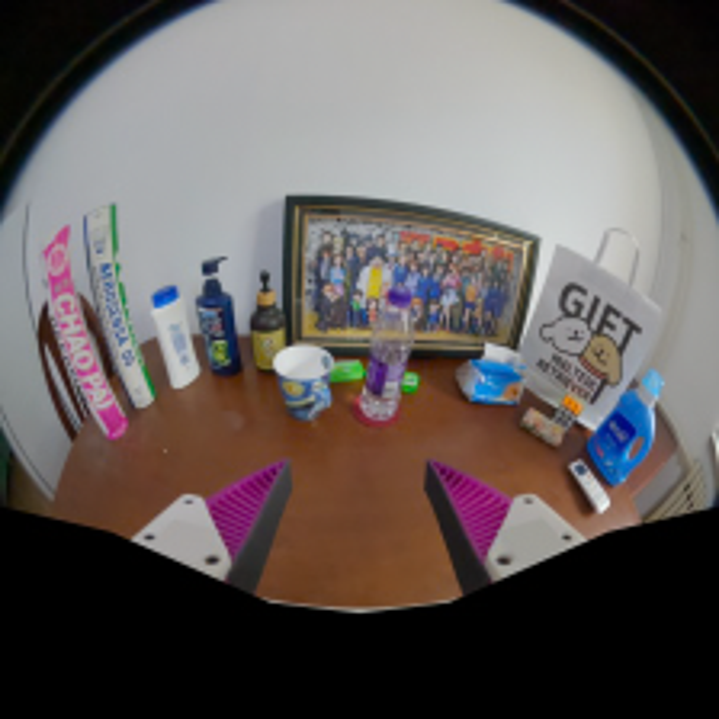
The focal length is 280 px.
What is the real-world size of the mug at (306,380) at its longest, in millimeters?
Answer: 123 mm.
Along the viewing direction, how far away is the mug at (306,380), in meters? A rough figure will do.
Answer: 0.39 m.
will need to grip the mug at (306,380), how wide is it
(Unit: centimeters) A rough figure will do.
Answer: 8 cm.
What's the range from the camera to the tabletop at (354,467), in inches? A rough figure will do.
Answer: 16 in.
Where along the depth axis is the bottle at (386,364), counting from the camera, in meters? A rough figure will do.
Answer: 0.41 m.
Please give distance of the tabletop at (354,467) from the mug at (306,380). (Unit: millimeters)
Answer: 149 mm.
